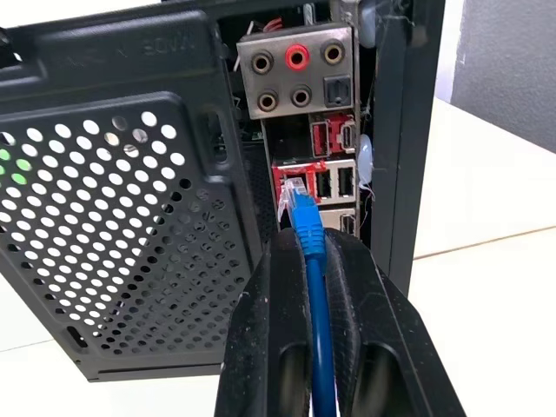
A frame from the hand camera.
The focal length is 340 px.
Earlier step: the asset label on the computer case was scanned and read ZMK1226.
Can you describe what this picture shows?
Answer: A black gripper holds a blue cable with a clear plug up to the ports on the back of a black computer case.
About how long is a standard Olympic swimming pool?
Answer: 50 metres
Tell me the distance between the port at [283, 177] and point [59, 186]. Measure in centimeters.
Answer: 9.0cm
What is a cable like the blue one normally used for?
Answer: It is normally used to connect a computer to a wired network.
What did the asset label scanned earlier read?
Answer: The asset label read ZMK1226.
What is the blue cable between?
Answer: The two black gripper fingers
